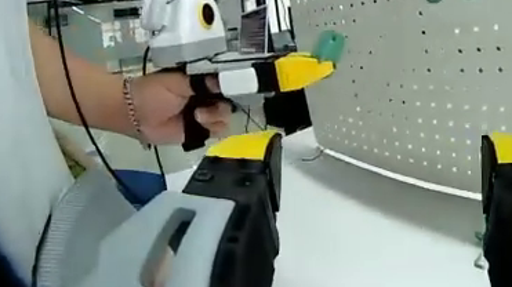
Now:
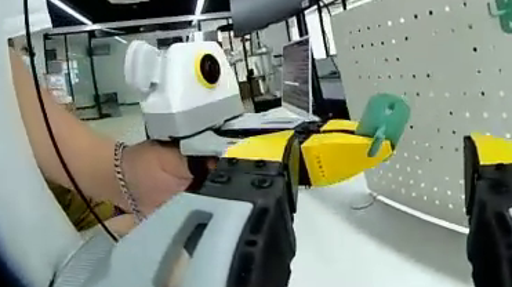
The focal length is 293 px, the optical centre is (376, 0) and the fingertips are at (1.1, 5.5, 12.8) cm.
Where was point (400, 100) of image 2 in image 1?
[340, 35]
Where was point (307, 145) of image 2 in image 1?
[279, 61]
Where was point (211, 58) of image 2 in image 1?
[209, 7]
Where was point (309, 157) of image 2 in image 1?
[280, 71]
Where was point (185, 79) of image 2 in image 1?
[192, 20]
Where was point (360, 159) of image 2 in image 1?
[313, 70]
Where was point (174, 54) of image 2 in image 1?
[182, 2]
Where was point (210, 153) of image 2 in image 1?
[208, 71]
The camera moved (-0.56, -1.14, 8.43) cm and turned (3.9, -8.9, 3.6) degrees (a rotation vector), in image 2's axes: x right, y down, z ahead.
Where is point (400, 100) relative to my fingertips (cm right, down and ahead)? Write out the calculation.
Same point in image 1: (340, 35)
Lens distortion: too large to triangulate
Depth ≈ 15.9 cm
Right of the camera ≈ 1.4 cm
Down from the camera ≈ 5.7 cm
From the fingertips = (right, down, depth) − fingertips = (1.4, 5.7, 15.9) − (1.1, 5.5, 12.8) = (0.3, 0.2, 3.1) cm
Between the fingers? no
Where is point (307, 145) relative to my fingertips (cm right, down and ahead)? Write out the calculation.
Same point in image 1: (279, 61)
Lens distortion: too large to triangulate
Depth ≈ 13.8 cm
Right of the camera ≈ -3.7 cm
Down from the camera ≈ 7.7 cm
From the fingertips = (right, down, depth) − fingertips = (-3.7, 7.7, 13.8) − (1.1, 5.5, 12.8) = (-4.8, 2.2, 1.0) cm
Between the fingers? no
